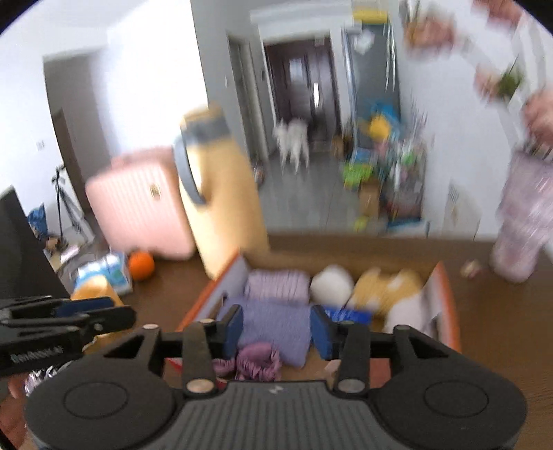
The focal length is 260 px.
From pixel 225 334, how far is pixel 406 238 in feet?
1.66

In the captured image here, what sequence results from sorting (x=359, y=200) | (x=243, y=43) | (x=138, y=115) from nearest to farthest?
(x=359, y=200)
(x=138, y=115)
(x=243, y=43)

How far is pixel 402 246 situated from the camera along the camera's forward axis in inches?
19.10

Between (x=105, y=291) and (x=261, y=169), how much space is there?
10.922 feet

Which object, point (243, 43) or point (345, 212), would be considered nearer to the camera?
point (345, 212)

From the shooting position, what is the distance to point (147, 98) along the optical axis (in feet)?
7.64

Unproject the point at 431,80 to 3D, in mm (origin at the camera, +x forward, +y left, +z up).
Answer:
(1169, -996, 1097)

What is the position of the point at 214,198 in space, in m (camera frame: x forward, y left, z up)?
(0.392, 0.101, 0.081)

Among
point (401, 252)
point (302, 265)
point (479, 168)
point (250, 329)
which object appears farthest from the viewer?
point (479, 168)

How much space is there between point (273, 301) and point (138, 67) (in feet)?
10.58

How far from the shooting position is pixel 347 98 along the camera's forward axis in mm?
3636

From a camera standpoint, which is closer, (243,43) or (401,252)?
(401,252)

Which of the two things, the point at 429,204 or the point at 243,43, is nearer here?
the point at 429,204

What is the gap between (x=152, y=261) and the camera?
0.53 meters

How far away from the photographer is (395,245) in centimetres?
48.9

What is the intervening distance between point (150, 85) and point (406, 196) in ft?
9.46

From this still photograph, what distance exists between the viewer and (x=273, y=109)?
13.589 feet

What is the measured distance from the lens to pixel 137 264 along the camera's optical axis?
1.652ft

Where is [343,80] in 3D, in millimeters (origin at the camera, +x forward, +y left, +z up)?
(3483, -1075, 2801)

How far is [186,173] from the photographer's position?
1.095 ft

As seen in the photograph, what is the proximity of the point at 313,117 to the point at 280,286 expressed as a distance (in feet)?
14.53

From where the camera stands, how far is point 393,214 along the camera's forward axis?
6.324 feet

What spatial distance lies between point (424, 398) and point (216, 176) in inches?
15.26
